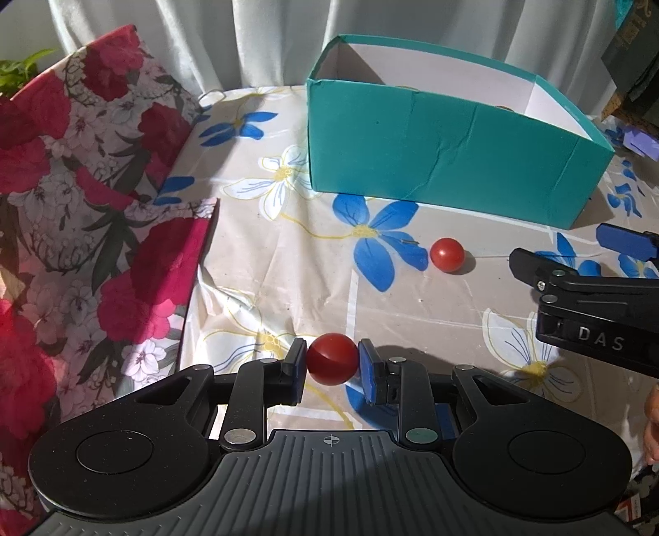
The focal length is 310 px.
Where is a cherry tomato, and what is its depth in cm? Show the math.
Location: (333, 356)
Endpoints: (332, 332), (332, 385)
Size in the image = 385 − 332 = 53 px
Real size ≈ 2.5 cm
Depth = focal length × real size ÷ size in the image = 310 × 2.5 ÷ 53 = 14.6 cm
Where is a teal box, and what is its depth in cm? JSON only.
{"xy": [408, 120], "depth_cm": 20.5}
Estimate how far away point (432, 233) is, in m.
0.253
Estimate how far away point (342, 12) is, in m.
0.331
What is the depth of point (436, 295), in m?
0.217
